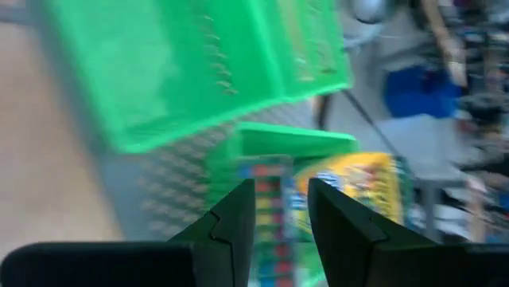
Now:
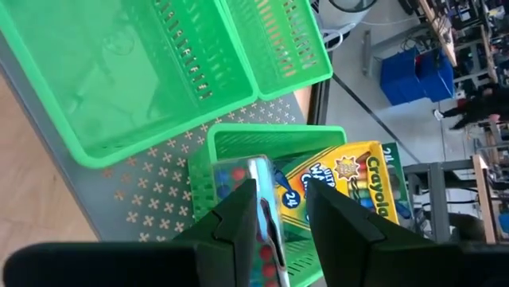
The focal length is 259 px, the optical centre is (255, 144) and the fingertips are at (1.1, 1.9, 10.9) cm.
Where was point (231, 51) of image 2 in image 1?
[259, 51]
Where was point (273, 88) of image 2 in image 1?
[293, 92]
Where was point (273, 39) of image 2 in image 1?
[291, 44]
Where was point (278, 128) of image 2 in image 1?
[297, 132]
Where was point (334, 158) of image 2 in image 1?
[344, 165]
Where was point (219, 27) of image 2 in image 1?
[251, 28]
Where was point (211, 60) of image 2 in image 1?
[238, 59]
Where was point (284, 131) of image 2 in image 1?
[301, 134]
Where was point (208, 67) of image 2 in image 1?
[235, 66]
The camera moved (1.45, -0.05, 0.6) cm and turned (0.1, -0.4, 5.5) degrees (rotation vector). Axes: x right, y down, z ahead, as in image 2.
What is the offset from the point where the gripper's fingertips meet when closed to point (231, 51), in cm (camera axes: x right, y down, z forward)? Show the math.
Match in image 1: (259, 51)
Lens distortion: small
Corrected for the turn = (259, 51) rotated by (-0.1, 0.4, -5.5) degrees = (252, 51)
Parallax in x = 252 - 231 = 21 px
Pixels from centre = 252 - 255 = -3 px
Depth = (focal length * move right - pixels from centre * move ahead) / parallax = (259 * 1.45 - (-3) * 0.6) / 21 = (375.55 - (-1.8)) / 21 = 377.35 / 21 = 18.0 cm
Right of the camera = (x - centre x) * depth / focal length = (231 - 255) * 18.0 / 259 = -1.7 cm
Down from the camera = (y - centre y) * depth / focal length = (51 - 144) * 18.0 / 259 = -6.5 cm
Offset = (right, down, depth) - fingertips = (-1.7, -6.5, 18.0) - (1.1, 1.9, 10.9) = (-2.8, -8.4, 7.1) cm
Between the fingers? no
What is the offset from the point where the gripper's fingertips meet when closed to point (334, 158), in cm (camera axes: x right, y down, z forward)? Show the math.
Match in image 1: (344, 165)
Lens distortion: small
Corrected for the turn = (344, 165) rotated by (-0.1, 0.4, -5.5) degrees = (348, 157)
Parallax in x = 348 - 334 = 14 px
Pixels from centre = 348 - 255 = 93 px
Depth = (focal length * move right - pixels from centre * move ahead) / parallax = (259 * 1.45 - 93 * 0.6) / 14 = (375.55 - 55.8) / 14 = 319.75 / 14 = 22.8 cm
Right of the camera = (x - centre x) * depth / focal length = (334 - 255) * 22.8 / 259 = 7.0 cm
Down from the camera = (y - centre y) * depth / focal length = (158 - 144) * 22.8 / 259 = 1.2 cm
Offset = (right, down, depth) - fingertips = (7.0, 1.2, 22.8) - (1.1, 1.9, 10.9) = (5.9, -0.7, 11.9) cm
Between the fingers? no
